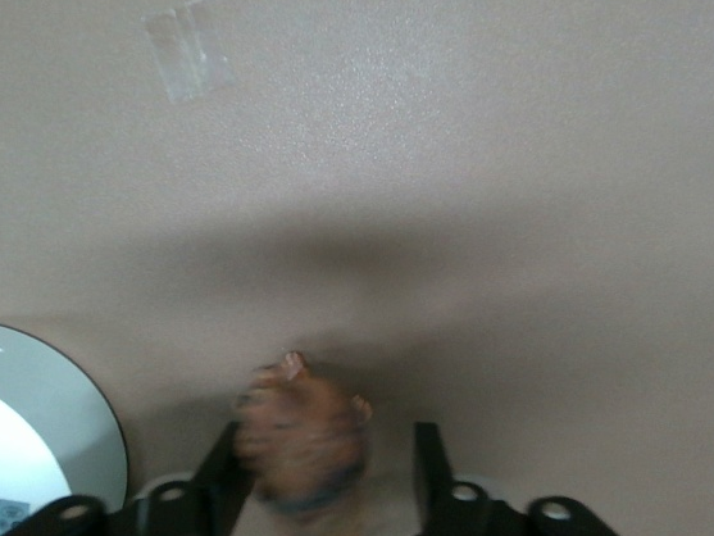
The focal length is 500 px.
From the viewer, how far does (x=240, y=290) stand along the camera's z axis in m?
0.185

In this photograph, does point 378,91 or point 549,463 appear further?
point 549,463

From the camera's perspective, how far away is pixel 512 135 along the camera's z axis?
177mm

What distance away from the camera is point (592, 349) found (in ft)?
0.633

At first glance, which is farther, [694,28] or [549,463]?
[549,463]

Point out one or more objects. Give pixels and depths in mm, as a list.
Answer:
- lion statue (301,443): 129 mm

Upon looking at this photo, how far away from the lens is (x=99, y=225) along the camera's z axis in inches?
7.05

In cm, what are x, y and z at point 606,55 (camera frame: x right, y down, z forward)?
(8.9, -7.5, 17.3)

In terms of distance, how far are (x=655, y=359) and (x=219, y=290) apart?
17.2 cm

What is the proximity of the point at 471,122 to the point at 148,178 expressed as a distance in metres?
0.117

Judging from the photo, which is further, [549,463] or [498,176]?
[549,463]

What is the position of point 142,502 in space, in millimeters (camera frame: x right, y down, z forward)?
(-49, 53, 114)

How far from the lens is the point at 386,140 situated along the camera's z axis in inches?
6.94

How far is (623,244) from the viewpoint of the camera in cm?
18.6

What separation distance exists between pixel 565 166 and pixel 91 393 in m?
0.194

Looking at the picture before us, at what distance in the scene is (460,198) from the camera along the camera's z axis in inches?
7.12

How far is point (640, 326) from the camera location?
0.192 meters

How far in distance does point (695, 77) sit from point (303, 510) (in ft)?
0.639
